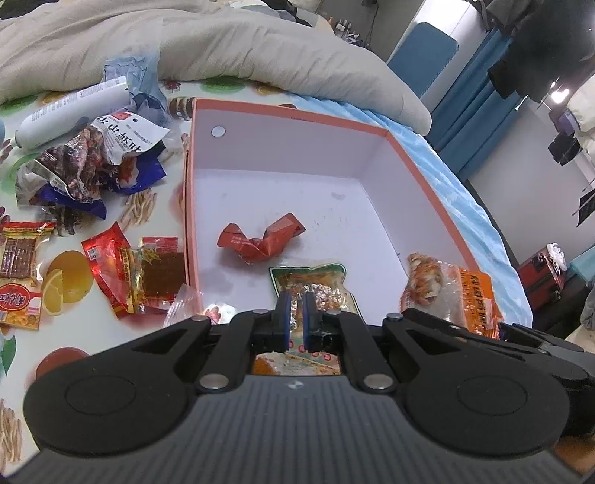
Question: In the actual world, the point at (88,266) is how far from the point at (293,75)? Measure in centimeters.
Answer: It's about 57.1 centimeters.

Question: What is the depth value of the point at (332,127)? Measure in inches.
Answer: The point at (332,127) sits about 15.3 inches away.

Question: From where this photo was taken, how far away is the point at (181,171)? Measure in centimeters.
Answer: It's roughly 37.1 centimeters from the lens.

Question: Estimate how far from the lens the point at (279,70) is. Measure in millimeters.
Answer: I'd say 559 millimeters.

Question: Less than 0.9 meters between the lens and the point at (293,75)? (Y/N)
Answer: Y.

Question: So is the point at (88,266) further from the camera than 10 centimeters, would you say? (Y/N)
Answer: Y.

